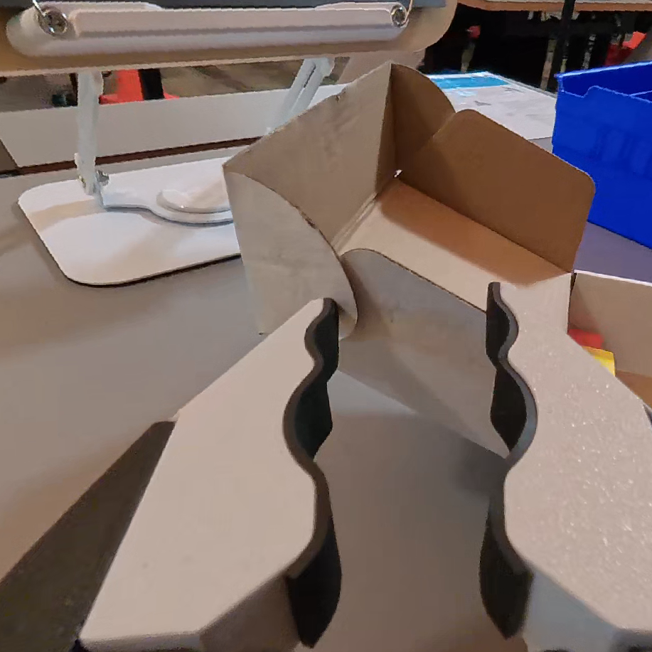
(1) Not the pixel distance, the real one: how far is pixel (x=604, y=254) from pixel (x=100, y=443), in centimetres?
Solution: 35.6 cm.
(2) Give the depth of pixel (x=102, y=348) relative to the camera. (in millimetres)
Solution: 319 mm.
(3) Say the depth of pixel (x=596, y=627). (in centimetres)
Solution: 5.8 cm.
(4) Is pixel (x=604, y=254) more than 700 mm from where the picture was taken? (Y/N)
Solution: N.
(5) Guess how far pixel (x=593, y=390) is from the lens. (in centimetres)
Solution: 9.4 cm.
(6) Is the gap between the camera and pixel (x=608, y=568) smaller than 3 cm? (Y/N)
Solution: N.
